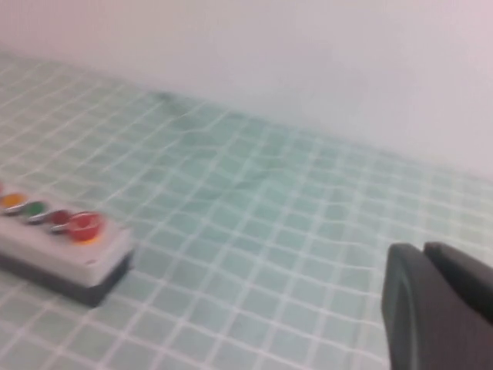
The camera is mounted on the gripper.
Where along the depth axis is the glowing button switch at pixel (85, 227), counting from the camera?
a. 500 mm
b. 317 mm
a
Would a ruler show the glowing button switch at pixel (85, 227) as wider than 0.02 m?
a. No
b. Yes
b
